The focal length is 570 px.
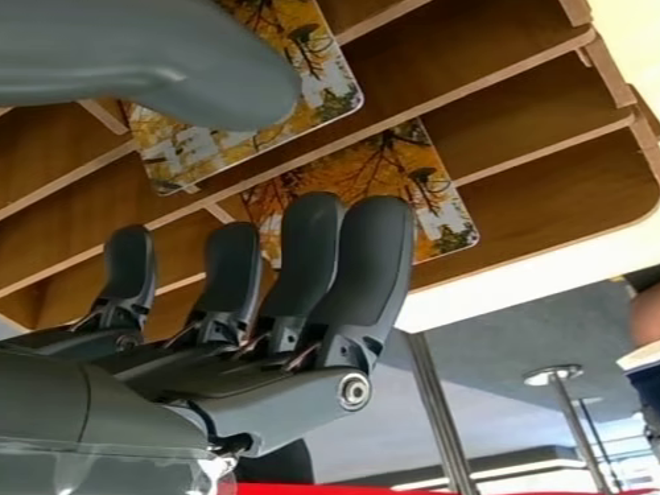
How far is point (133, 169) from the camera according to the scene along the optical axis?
0.17 m

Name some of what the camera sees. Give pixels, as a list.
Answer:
- card (363, 184)

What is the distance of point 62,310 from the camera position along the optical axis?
0.617ft

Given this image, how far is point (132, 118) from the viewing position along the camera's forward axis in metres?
0.14

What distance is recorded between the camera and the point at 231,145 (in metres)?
0.13
